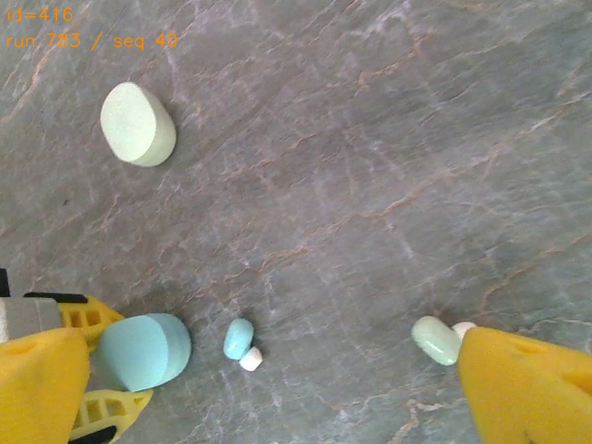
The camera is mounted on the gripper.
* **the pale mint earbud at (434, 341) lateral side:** right
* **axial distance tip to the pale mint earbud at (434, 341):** 5 cm
